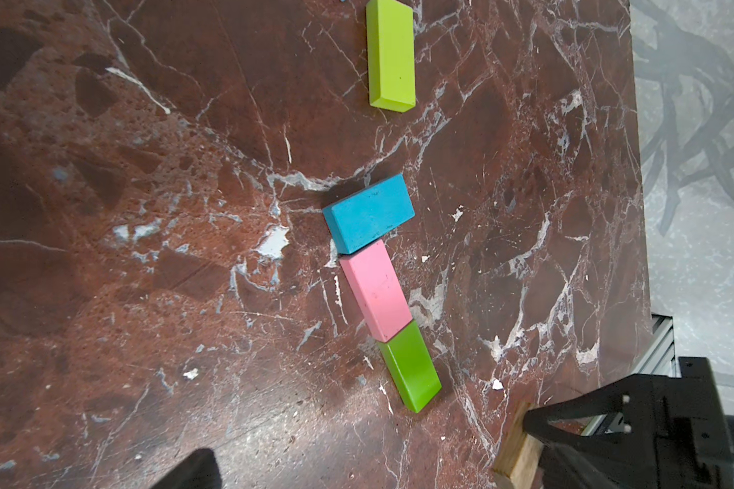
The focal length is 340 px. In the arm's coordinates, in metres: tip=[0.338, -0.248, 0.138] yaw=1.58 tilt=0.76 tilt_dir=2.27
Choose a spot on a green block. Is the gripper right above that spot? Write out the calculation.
Green block: pixel (389, 15)
Where the gripper would land: (254, 362)
Offset right in the image ≈ 0.081 m
Offset up in the image ≈ 0.204 m
Image right, in the arm's axes = (cos(yaw), sin(yaw)) = (cos(1.58), sin(1.58)) = (-0.009, 1.000)
Image up, in the arm's axes = (-sin(yaw), cos(yaw)) = (-1.000, -0.009)
Move = offset right * image right + offset up * image up = 0.081 * (-0.009, 1.000) + 0.204 * (-1.000, -0.009) = (-0.205, 0.079) m
New position = tip + move = (0.338, -0.248) + (-0.205, 0.079) = (0.133, -0.169) m
Distance to move = sqrt((-0.205)^2 + 0.079^2) = 0.220 m
Lined up (within 0.02 m)? 0.220 >= 0.02, so no
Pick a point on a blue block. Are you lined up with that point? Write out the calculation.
Blue block: pixel (371, 212)
Where the gripper would land: (254, 362)
Offset right in the image ≈ 0.070 m
Offset up in the image ≈ 0.084 m
Image right, in the arm's axes = (cos(yaw), sin(yaw)) = (cos(1.58), sin(1.58)) = (-0.009, 1.000)
Image up, in the arm's axes = (-sin(yaw), cos(yaw)) = (-1.000, -0.009)
Move = offset right * image right + offset up * image up = 0.070 * (-0.009, 1.000) + 0.084 * (-1.000, -0.009) = (-0.085, 0.069) m
New position = tip + move = (0.338, -0.248) + (-0.085, 0.069) = (0.253, -0.179) m
Distance to move = sqrt((-0.085)^2 + 0.069^2) = 0.109 m
Lined up (within 0.02 m)? 0.109 >= 0.02, so no
